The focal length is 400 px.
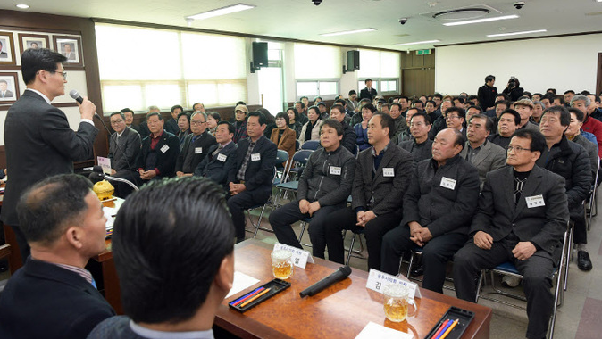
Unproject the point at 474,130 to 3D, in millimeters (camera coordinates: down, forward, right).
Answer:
(-345, 3553, 1542)

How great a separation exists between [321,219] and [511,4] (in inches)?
244

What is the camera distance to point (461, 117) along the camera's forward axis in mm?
4706

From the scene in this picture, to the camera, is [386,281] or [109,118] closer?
[386,281]

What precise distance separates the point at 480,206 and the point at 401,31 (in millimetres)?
8594

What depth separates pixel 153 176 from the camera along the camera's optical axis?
5174 mm

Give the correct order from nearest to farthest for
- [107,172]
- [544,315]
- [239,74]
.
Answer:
1. [544,315]
2. [107,172]
3. [239,74]

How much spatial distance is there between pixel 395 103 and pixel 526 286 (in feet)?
16.4

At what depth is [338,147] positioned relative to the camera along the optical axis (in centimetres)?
374

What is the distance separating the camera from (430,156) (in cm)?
391

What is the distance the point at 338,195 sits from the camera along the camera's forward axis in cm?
351

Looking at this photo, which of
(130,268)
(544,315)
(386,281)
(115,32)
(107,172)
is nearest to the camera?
(130,268)

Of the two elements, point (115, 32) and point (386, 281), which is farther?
point (115, 32)

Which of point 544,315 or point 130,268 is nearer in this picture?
point 130,268

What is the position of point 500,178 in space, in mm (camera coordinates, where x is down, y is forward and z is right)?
(64, 2715, 1354)

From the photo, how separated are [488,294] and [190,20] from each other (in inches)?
264

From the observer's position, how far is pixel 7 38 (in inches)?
237

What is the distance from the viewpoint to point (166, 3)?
6.02 meters

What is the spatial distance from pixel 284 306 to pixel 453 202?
1.76 m

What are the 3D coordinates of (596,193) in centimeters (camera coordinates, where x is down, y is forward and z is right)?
(27, 462, 341)

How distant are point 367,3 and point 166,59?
4303 millimetres

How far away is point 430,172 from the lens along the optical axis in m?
3.05

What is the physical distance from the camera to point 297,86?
11.6 m
